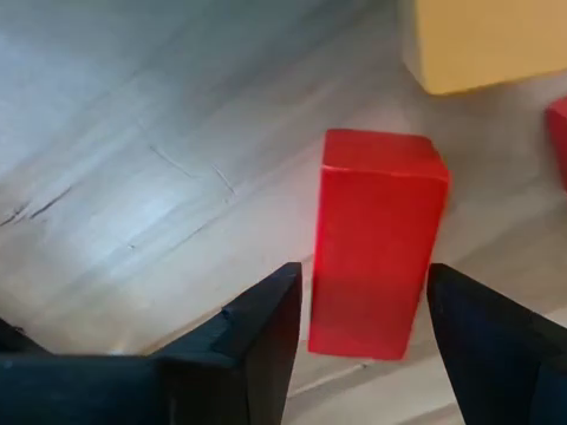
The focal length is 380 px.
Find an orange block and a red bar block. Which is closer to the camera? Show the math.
Orange block: at (500, 43), depth ≈ 6.8 cm
Red bar block: at (372, 241), depth ≈ 9.4 cm
Comparison: 6.8 < 9.4
Closer to the camera: orange block
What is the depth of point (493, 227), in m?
0.121
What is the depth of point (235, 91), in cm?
10.2
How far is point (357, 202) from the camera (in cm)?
8.9
